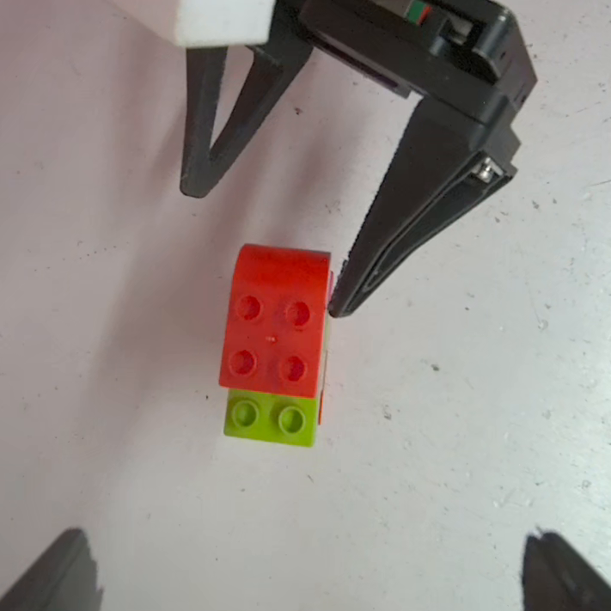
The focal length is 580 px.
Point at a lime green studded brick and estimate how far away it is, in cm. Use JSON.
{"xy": [261, 415], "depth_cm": 19.7}
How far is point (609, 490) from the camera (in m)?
0.260
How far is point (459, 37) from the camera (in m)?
0.170
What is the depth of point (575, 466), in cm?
26.3
